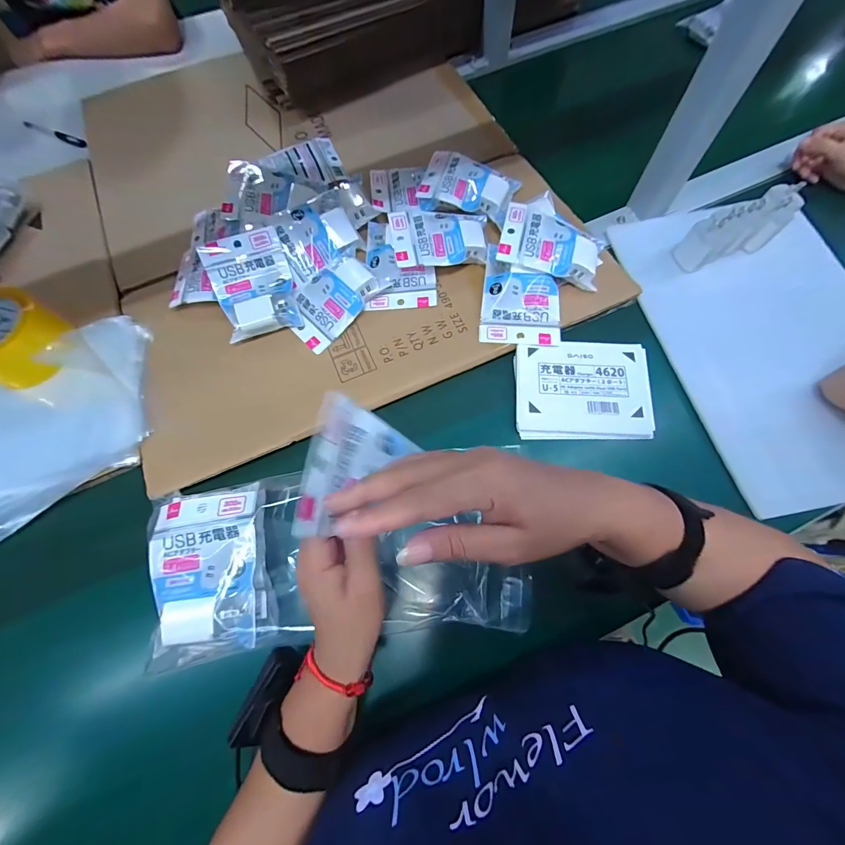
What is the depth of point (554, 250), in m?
0.44
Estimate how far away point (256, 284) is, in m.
0.45
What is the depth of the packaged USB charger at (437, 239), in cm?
49.0
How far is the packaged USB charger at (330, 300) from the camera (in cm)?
47.1
